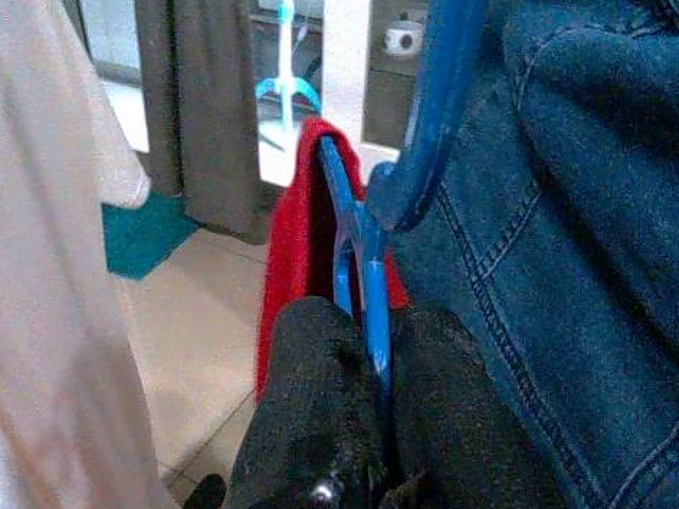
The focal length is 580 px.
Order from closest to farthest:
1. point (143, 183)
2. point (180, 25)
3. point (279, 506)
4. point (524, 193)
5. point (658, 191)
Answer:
1. point (279, 506)
2. point (658, 191)
3. point (524, 193)
4. point (143, 183)
5. point (180, 25)

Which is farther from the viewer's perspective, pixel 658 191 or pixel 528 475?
pixel 658 191

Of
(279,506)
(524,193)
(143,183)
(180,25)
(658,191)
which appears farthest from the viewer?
(180,25)

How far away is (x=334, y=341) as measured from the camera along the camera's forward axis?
0.076 metres

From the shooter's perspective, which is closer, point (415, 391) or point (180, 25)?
point (415, 391)

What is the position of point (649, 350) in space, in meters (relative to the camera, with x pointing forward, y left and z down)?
(0.149, -0.080, 0.025)

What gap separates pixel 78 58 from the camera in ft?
1.511

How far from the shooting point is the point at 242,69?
1.135 meters

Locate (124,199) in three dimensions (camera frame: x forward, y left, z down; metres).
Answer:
(0.547, 0.208, -0.053)

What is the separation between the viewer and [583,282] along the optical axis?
16.9 centimetres

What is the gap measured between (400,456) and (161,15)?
3.829ft

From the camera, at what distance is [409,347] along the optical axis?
7.7cm

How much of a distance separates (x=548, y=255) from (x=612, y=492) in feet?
0.229

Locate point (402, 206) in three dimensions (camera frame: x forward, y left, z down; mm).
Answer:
(71, -8, -6)

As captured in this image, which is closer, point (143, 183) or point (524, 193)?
point (524, 193)

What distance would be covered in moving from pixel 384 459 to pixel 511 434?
1.5 cm

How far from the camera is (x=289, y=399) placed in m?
0.067

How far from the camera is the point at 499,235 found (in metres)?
0.202

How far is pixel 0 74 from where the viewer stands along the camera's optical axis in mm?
369

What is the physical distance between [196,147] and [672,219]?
3.777 feet

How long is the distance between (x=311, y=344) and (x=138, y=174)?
0.517m

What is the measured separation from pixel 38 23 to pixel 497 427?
455 mm

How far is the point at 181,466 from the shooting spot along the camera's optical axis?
0.883 meters
